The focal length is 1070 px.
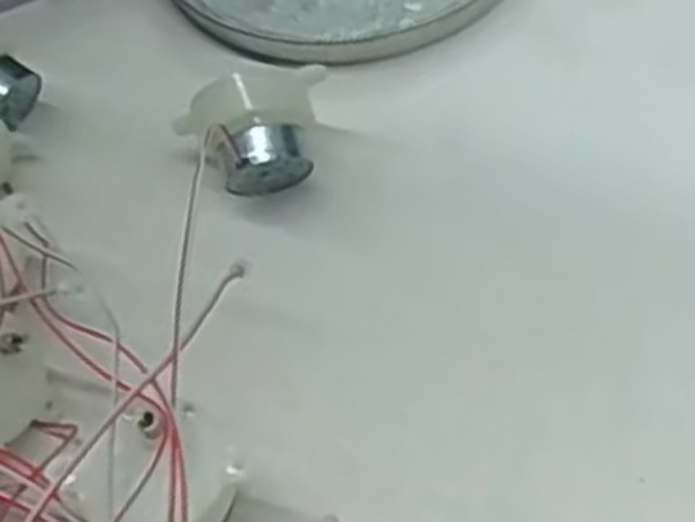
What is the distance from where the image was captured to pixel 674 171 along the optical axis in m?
0.289

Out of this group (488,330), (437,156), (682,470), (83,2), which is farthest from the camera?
(83,2)

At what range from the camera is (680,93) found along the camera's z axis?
30.2cm

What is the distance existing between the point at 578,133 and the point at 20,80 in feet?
0.524

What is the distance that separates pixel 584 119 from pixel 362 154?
65mm

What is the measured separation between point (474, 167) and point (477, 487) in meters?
0.091

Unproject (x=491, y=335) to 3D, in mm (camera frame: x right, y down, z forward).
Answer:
(37, 19, 272)

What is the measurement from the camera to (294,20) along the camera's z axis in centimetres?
34.0

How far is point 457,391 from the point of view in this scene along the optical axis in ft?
0.871

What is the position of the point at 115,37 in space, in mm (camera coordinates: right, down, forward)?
(-73, -71, 342)

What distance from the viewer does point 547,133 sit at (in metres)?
0.301

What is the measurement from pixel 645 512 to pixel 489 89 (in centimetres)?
12.9

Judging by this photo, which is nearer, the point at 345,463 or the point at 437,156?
the point at 345,463

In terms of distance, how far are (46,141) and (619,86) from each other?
0.170m

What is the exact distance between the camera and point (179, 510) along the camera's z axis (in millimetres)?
231

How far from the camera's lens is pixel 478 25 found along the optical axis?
0.322 meters

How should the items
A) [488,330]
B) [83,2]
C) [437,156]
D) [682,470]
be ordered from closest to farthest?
[682,470]
[488,330]
[437,156]
[83,2]

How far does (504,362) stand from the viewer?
26.8 cm

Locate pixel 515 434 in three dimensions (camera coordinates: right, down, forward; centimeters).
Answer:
(4.0, 4.2, 25.8)

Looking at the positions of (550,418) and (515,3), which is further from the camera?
(515,3)

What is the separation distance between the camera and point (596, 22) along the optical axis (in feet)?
1.042

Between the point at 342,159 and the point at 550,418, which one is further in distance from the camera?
the point at 342,159

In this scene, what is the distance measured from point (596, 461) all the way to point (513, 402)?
2.4 cm
